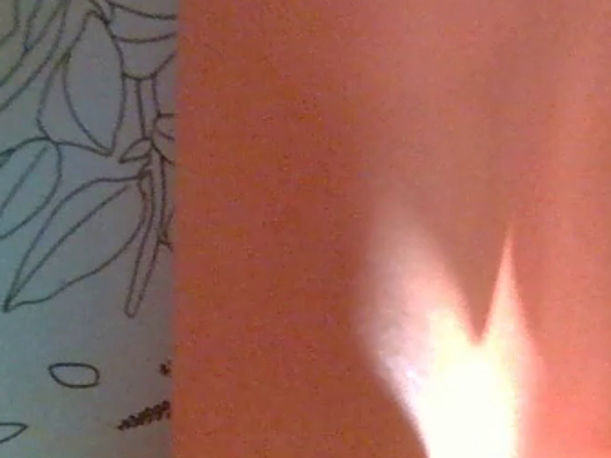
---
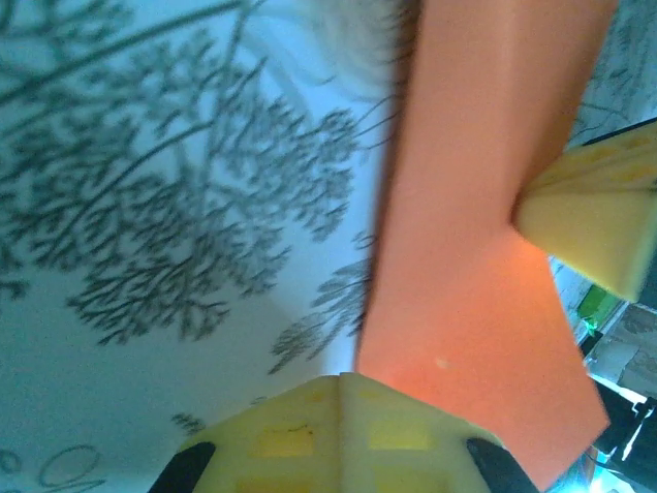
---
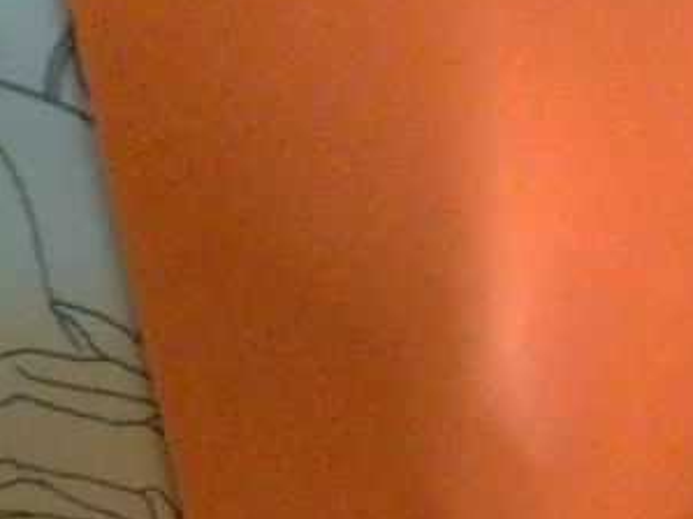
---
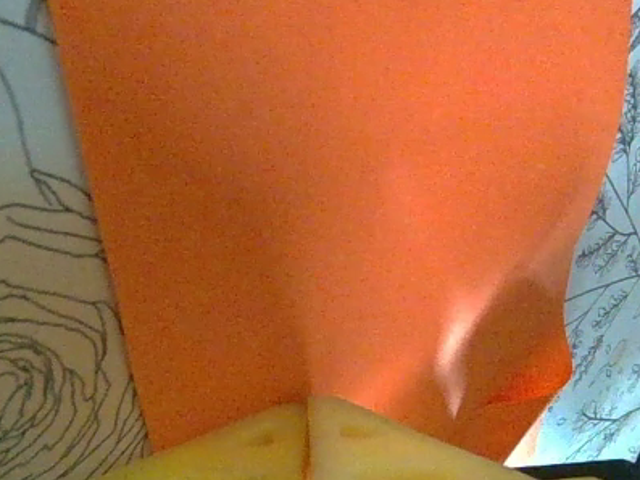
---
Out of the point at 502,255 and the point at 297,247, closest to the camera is the point at 297,247.
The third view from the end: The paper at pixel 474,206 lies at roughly 11cm from the camera.
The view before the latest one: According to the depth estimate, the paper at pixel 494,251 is 7cm from the camera.
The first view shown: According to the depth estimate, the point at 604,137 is 9cm from the camera.
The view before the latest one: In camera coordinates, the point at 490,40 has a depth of 7cm.
